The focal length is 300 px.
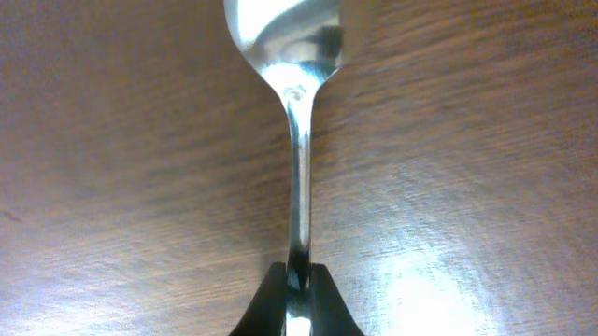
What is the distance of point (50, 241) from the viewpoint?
0.372 ft

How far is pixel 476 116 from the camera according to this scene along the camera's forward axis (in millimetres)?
95

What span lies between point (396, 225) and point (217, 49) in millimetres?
83

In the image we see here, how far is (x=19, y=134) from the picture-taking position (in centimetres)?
10.5

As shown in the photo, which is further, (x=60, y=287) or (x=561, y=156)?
(x=60, y=287)

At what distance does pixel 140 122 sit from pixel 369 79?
0.076 m

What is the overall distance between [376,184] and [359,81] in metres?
0.034

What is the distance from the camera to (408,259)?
0.352ft

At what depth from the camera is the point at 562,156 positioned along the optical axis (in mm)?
97

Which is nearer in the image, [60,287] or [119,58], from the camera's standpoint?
[119,58]

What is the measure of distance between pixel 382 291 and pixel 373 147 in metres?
0.054

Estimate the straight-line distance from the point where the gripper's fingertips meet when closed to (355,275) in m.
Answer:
0.027

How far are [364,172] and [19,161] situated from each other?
0.122 metres

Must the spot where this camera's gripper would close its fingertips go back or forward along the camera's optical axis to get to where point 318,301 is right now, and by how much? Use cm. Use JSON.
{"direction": "back", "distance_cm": 2.6}

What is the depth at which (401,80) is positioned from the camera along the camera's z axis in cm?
9.4

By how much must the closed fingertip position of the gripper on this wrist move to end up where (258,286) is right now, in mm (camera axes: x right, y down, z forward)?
(-14, 10, 18)

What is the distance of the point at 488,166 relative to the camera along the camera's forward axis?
0.099m

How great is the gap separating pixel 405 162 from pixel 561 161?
0.163 ft

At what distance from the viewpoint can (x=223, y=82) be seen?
0.097m

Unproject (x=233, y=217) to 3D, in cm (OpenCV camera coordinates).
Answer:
(-2.2, 1.8, 10.7)

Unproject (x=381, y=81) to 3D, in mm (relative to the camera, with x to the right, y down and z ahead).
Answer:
(27, -27, 95)

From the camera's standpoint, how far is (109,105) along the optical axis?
10.1cm

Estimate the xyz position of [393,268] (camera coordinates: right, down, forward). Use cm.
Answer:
(3.5, 3.6, 10.8)

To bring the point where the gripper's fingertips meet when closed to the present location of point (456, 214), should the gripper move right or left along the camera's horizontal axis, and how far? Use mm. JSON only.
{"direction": "right", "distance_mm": 55}
